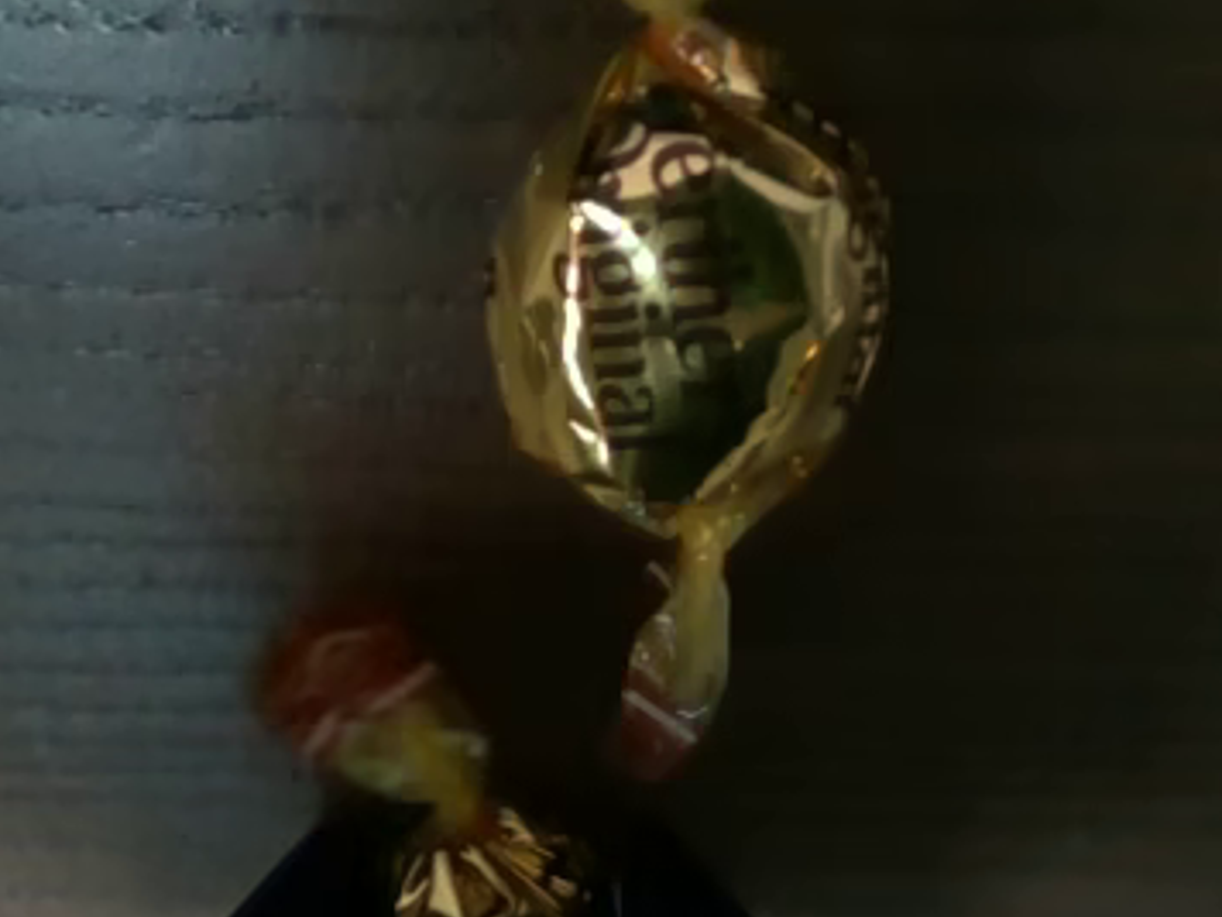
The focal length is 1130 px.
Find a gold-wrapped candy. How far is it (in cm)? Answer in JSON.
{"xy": [691, 242], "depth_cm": 5.7}
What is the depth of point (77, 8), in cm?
6.4
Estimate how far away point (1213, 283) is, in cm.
7.2
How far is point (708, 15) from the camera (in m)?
0.064
